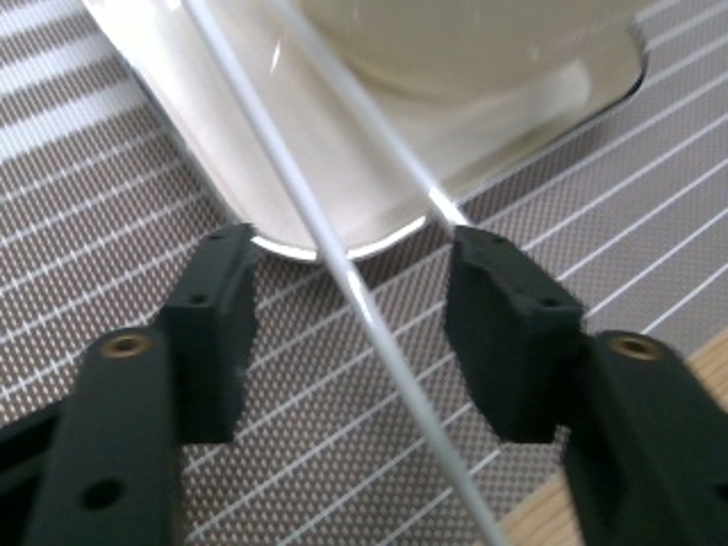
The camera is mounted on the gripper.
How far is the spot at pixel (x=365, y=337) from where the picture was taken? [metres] ~0.132 metres
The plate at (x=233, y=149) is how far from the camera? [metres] ~0.144 metres
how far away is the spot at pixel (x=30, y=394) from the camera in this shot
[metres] ~0.111 metres
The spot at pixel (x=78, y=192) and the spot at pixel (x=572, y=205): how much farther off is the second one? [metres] ~0.028 metres
